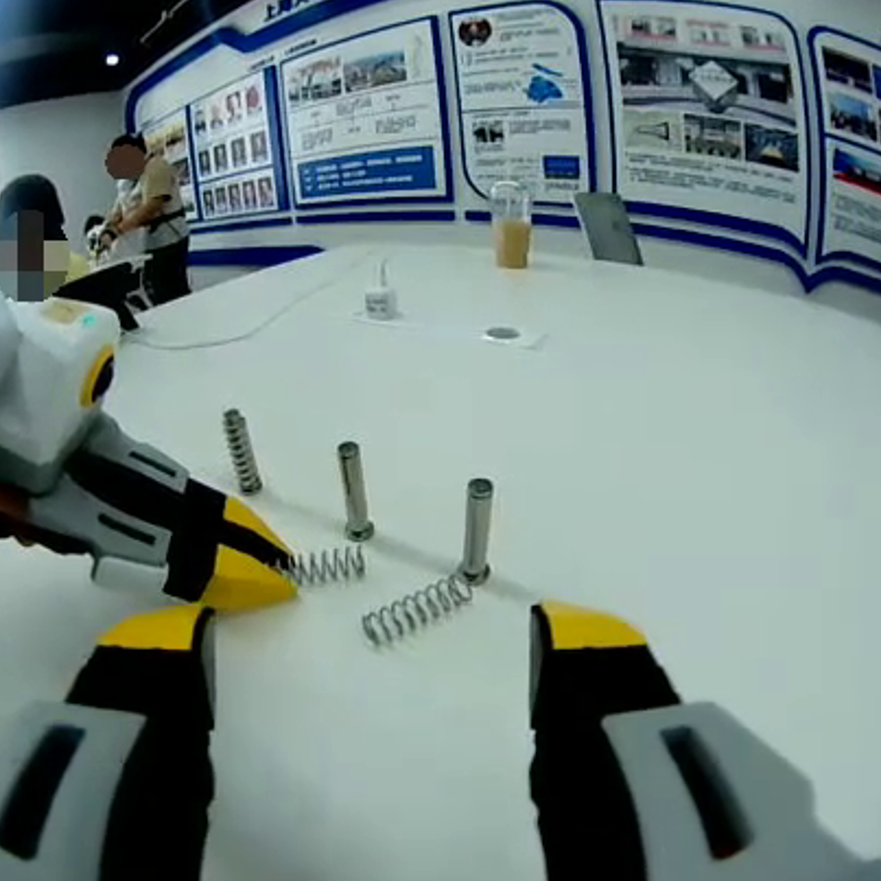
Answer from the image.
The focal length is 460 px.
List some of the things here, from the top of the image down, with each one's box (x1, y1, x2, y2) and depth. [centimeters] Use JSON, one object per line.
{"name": "laptop", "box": [575, 192, 643, 265], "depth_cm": 108.1}
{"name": "white power adapter", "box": [365, 260, 398, 321], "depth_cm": 58.6}
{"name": "laptop", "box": [52, 260, 151, 332], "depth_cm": 67.1}
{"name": "metal pin", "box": [337, 442, 374, 542], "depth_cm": 24.7}
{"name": "metal pin", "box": [457, 479, 494, 586], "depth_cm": 20.9}

